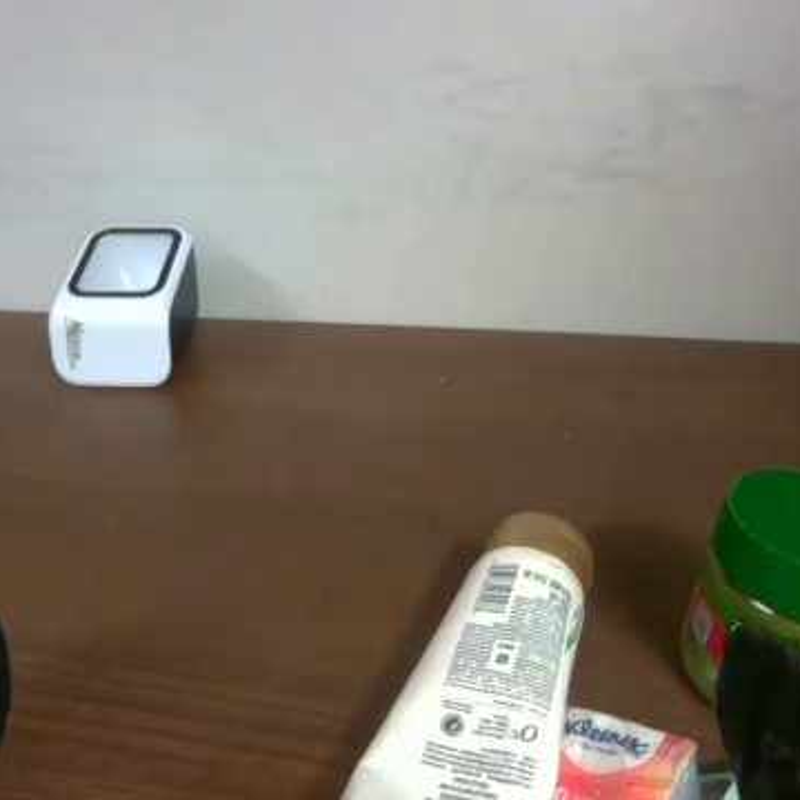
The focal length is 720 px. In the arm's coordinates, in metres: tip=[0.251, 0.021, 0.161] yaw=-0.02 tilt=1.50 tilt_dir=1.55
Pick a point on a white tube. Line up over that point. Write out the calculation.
White tube: pixel (467, 736)
Going straight down, the gripper lands: below the picture
Gap right in the picture ≈ 0.037 m
Gap up in the picture ≈ 0.089 m
Picture right, in the arm's axes = (cos(yaw), sin(yaw)) = (cos(-0.02), sin(-0.02)) = (1.000, -0.020)
Picture up, in the arm's axes = (-sin(yaw), cos(yaw)) = (0.020, 1.000)
Move = gap right * picture right + gap up * picture up = 0.037 * (1.000, -0.020) + 0.089 * (0.020, 1.000) = (0.039, 0.088) m
Goal = tip + move = (0.251, 0.021) + (0.039, 0.088) = (0.290, 0.109) m
Distance to move = sqrt(0.039^2 + 0.088^2) = 0.096 m
Already lined up (within 0.02 m)? 0.096 >= 0.02, so no
